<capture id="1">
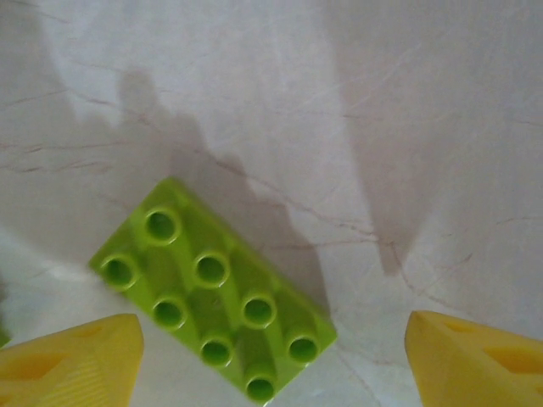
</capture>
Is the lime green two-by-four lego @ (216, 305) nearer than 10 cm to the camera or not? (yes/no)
yes
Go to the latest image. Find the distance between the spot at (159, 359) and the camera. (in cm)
10.1 cm
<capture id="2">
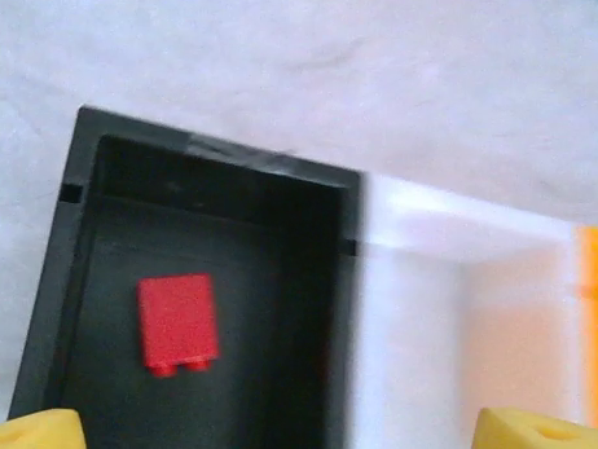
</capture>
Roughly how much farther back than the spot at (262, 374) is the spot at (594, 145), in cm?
13.7 cm
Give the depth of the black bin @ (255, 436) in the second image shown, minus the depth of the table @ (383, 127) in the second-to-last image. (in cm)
16.2 cm
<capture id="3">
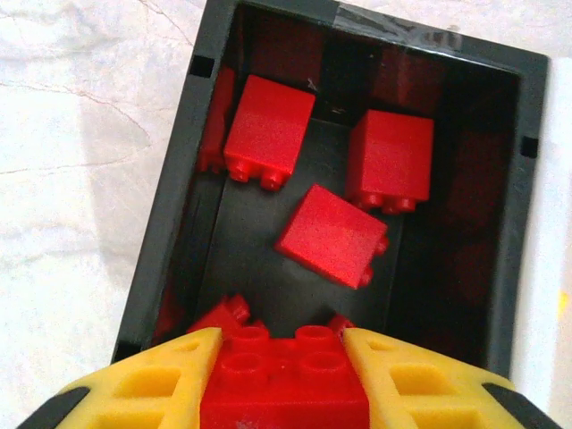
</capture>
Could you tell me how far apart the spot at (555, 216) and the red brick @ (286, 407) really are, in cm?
11.1 cm
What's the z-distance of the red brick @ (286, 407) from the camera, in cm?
5.9 cm
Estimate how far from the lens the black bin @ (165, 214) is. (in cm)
10.4 cm
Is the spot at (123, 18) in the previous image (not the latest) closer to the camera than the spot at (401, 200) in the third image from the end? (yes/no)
no
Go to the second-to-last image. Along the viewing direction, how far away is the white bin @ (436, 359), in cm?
30.2 cm
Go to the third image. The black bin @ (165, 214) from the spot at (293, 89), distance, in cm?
8.8 cm
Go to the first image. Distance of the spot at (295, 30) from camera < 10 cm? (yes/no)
yes
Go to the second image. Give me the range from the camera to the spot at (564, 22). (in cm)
41.9 cm
